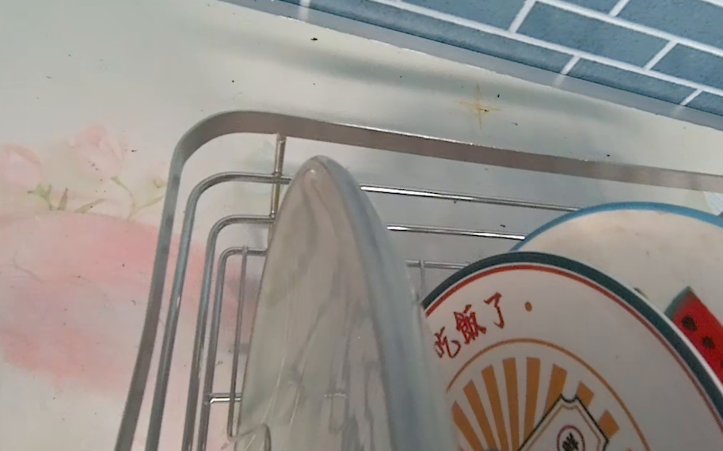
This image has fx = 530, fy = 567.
the surface at (660, 124) depth value ... 40.4 cm.
the orange sunburst plate at pixel (577, 418) camera range ... 17.6 cm.
the surface at (620, 150) z distance from camera ... 38.7 cm.
the surface at (415, 110) depth from viewpoint ... 36.1 cm.
